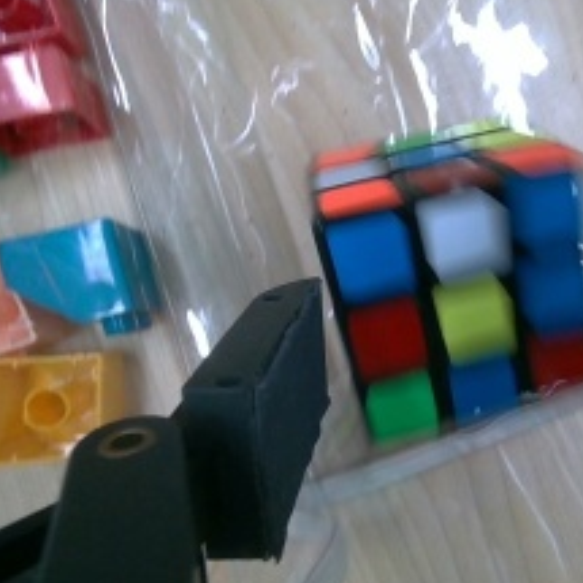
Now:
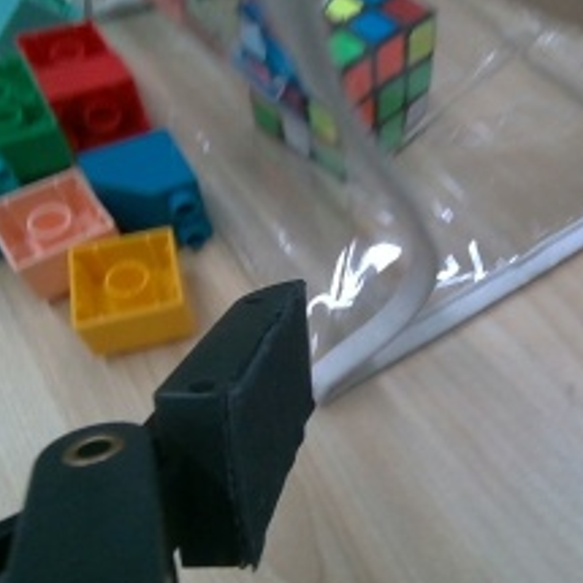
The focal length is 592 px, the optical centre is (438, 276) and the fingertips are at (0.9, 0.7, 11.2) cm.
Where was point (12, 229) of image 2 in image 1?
out of view
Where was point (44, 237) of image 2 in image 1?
out of view
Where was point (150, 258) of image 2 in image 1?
[74, 386]
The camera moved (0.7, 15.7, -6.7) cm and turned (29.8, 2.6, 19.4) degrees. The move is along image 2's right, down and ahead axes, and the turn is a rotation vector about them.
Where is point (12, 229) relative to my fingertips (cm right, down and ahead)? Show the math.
Same point in image 1: out of view, so can't triangulate
Estimated depth ≈ 19.8 cm
Right of the camera ≈ -14.4 cm
Down from the camera ≈ -1.6 cm
From the fingertips = (right, down, depth) − fingertips = (-14.4, -1.6, 19.8) − (0.9, 0.7, 11.2) = (-15.3, -2.3, 8.6) cm
Between the fingers? no
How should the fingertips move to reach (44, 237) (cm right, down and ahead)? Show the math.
Same point in image 1: out of view, so can't triangulate
Estimated depth ≈ 19.2 cm
Right of the camera = (x − centre x) × depth / focal length = (44 − 438) × 19.2 / 592 = -12.8 cm
Down from the camera = (y − centre y) × depth / focal length = (237 − 276) × 19.2 / 592 = -1.3 cm
From the fingertips = (right, down, depth) − fingertips = (-12.8, -1.3, 19.2) − (0.9, 0.7, 11.2) = (-13.7, -2.0, 8.0) cm
Between the fingers? no
